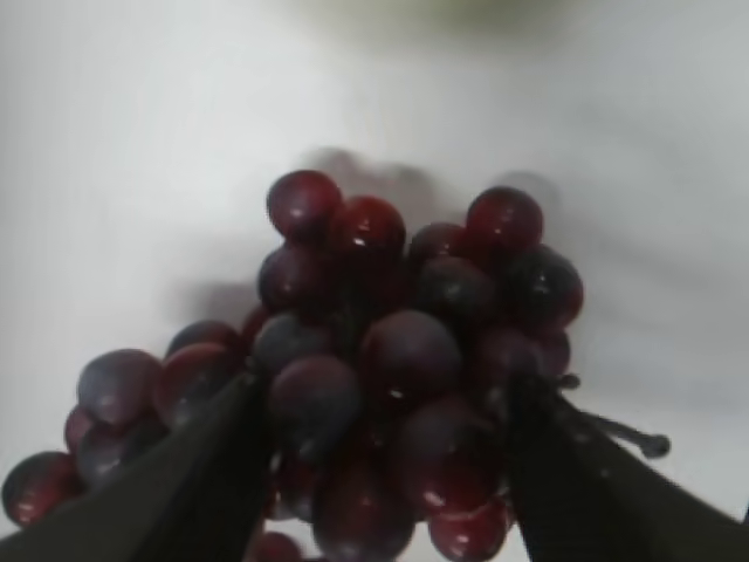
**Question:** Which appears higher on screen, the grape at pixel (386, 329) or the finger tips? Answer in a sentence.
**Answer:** In the photo, the grape at pixel (386, 329) appears higher than the finger tips.

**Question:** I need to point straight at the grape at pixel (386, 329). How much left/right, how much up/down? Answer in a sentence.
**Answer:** That's 0.0 centimeters left and 2.0 centimeters up.

